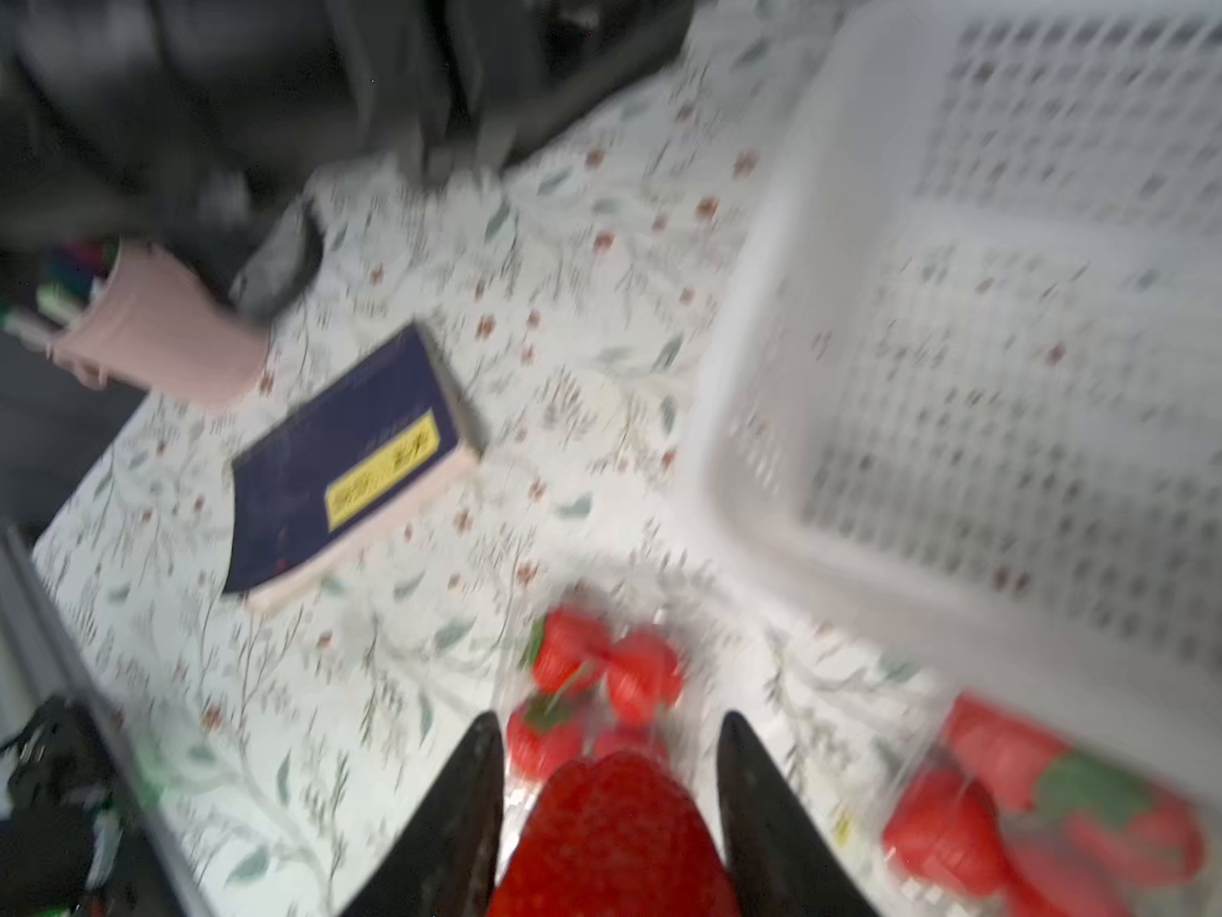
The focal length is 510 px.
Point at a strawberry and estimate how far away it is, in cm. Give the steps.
Pixel: (646, 679)
Edges: (606, 684), (680, 669)
Span in the image = sqrt((680 - 606)^2 + (684 - 669)^2) = 76 px
Actual span ≈ 3.6 cm
Depth = focal length * actual span / span in the image = 510 * 3.6 / 76 = 24.2 cm
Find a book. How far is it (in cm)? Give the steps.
Pixel: (371, 450)
Edges: (231, 558), (451, 389)
Span in the image = sqrt((451 - 231)^2 + (558 - 389)^2) = 277 px
Actual span ≈ 18.8 cm
Depth = focal length * actual span / span in the image = 510 * 18.8 / 277 = 34.6 cm
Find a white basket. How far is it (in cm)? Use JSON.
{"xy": [1028, 450], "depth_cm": 25.4}
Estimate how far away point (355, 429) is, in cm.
37.0
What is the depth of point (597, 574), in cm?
30.1
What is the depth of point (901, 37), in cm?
23.0
